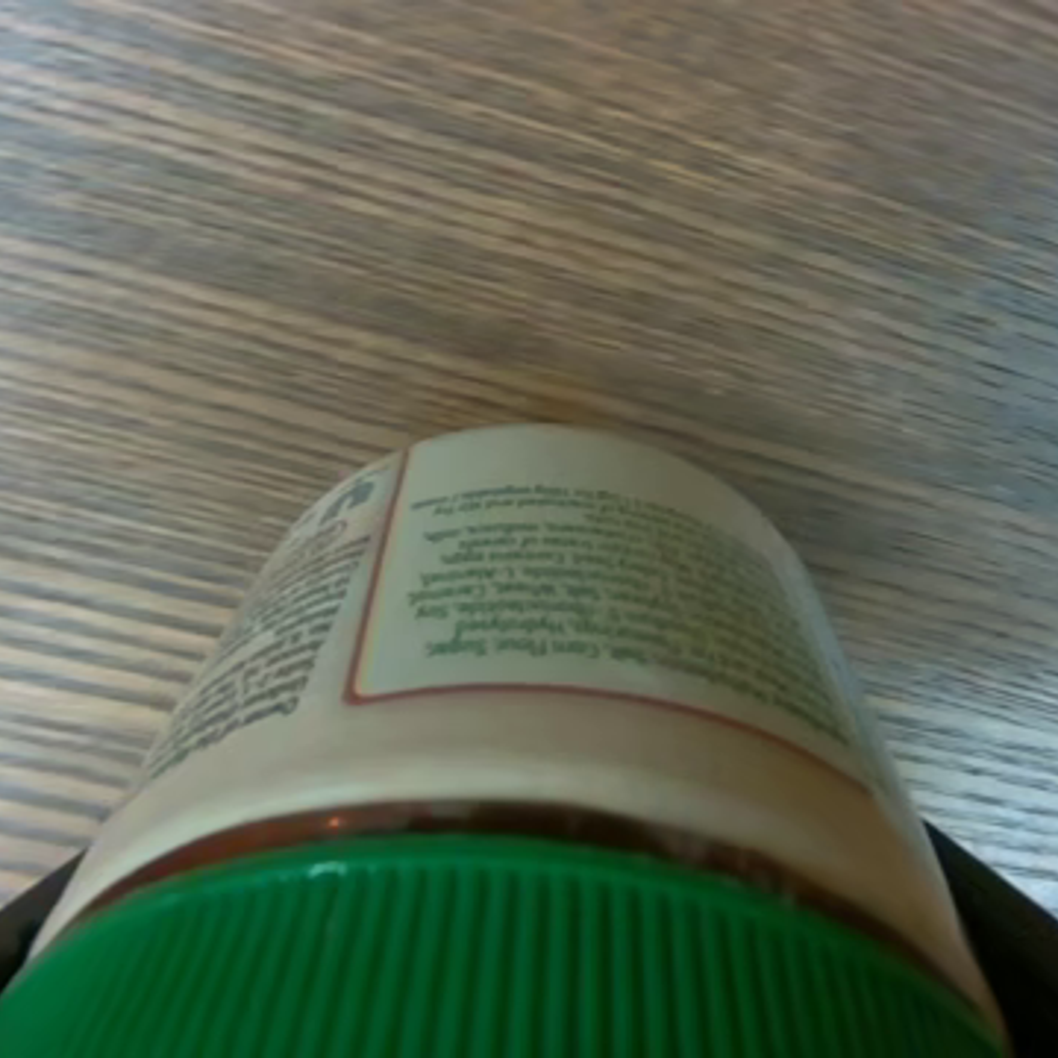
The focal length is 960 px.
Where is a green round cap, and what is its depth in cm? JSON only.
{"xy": [360, 944], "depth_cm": 5.3}
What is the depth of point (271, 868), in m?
0.057
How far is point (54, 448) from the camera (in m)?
0.134
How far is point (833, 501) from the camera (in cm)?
13.7
